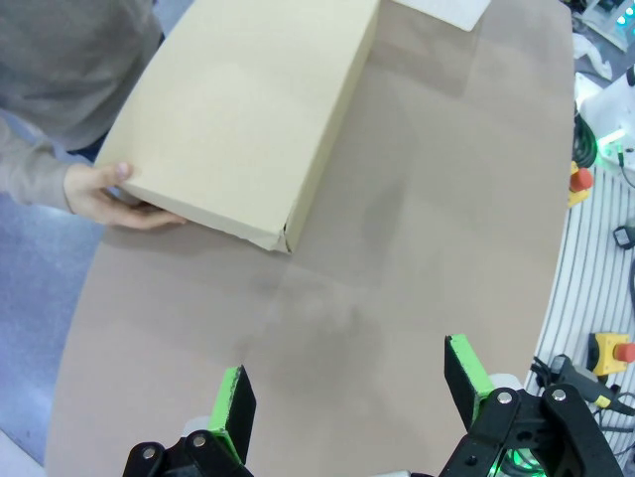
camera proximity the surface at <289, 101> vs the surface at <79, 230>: the surface at <289, 101>
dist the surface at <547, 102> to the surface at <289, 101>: 44.0 cm
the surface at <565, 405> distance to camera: 7.6 cm
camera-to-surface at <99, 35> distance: 36.2 cm
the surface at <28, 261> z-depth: 124.5 cm
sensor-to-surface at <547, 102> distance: 47.2 cm
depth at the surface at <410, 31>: 47.4 cm
